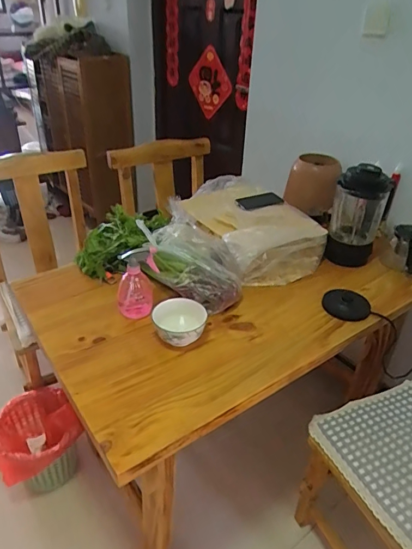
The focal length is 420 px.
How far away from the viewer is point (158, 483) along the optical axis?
944mm

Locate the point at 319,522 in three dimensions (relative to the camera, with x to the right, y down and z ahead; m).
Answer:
(0.364, 0.798, 1.345)

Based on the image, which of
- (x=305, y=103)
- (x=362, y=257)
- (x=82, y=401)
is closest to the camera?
(x=82, y=401)

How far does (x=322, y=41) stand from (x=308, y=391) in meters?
1.501

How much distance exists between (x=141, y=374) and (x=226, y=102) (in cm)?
191.7

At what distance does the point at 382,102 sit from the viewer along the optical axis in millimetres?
1565

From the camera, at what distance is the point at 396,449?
1.094m

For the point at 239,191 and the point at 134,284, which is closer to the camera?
the point at 134,284

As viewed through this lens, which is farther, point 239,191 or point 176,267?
point 239,191

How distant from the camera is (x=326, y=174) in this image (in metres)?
1.556

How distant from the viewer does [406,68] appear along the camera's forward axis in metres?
1.473

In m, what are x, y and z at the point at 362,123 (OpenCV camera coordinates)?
(0.618, -0.597, 1.650)

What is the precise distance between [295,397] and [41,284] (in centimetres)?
136.6

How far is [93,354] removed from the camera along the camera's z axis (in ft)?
3.126

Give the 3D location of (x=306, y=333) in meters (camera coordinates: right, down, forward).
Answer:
(0.251, 0.146, 1.044)

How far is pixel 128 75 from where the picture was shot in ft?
8.665

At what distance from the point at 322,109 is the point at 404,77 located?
1.008 feet

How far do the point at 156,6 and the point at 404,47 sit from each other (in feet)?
5.137

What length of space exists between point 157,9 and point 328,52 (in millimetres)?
1399

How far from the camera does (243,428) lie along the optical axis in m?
2.076

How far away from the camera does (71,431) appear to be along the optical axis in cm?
133.8

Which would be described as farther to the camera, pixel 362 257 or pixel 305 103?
pixel 305 103

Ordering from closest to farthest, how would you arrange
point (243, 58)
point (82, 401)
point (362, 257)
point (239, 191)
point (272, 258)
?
1. point (82, 401)
2. point (272, 258)
3. point (362, 257)
4. point (239, 191)
5. point (243, 58)
